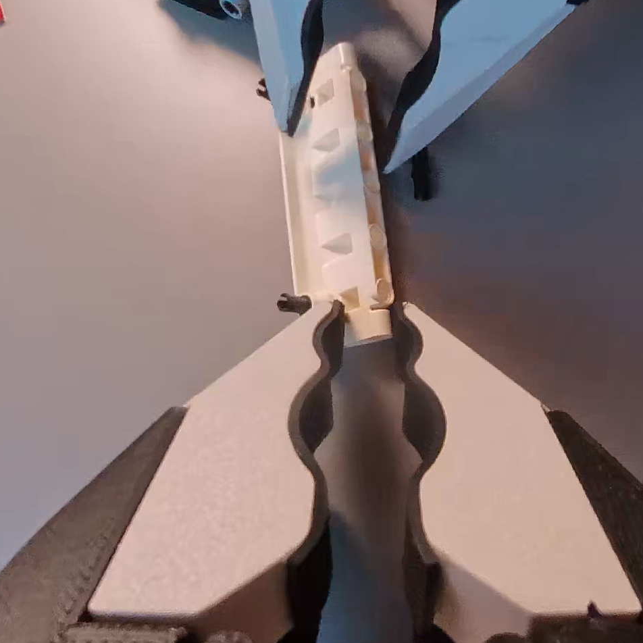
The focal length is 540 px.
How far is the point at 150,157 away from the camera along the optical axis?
183 mm

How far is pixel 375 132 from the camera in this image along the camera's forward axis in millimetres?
171

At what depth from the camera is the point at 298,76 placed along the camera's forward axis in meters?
0.136

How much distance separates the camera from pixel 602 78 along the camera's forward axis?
0.533 ft

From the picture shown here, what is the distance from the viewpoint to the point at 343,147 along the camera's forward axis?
0.534 feet

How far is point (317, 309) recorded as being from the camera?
0.127 meters

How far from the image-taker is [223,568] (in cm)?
6.8

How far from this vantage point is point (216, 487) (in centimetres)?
8.0
